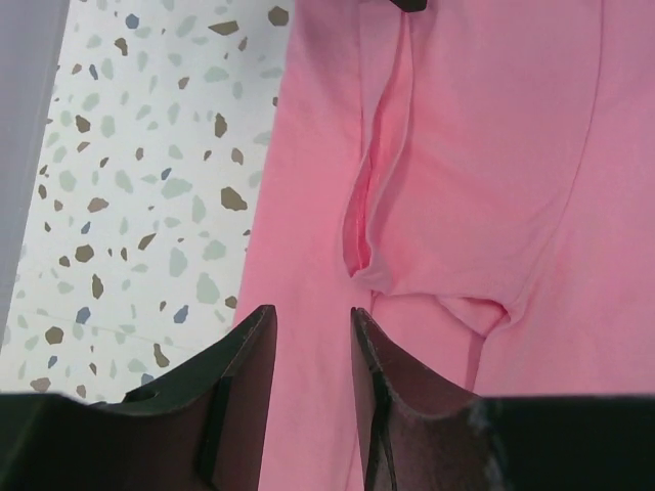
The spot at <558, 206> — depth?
Close to 227 mm.

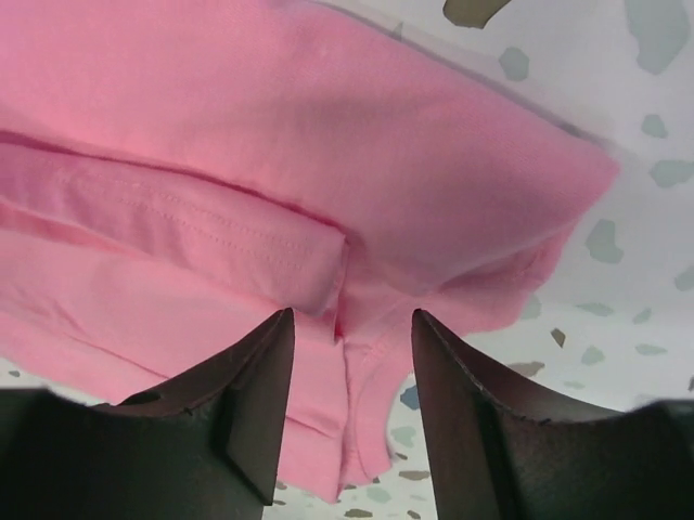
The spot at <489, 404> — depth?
Close to 68 mm.

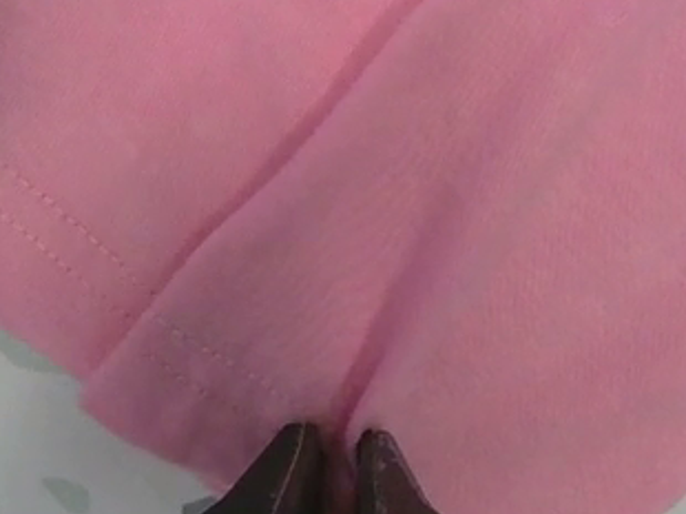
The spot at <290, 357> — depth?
Close to 144 mm.

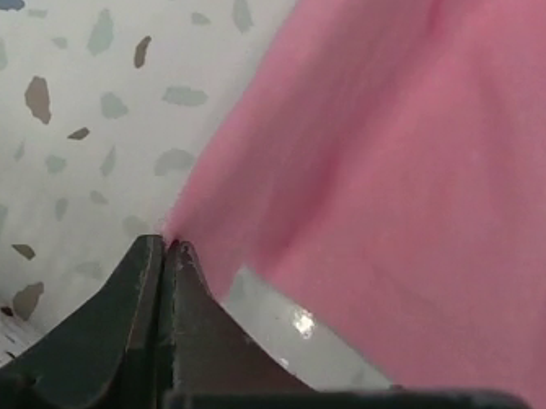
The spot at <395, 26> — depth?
Close to 228 mm.

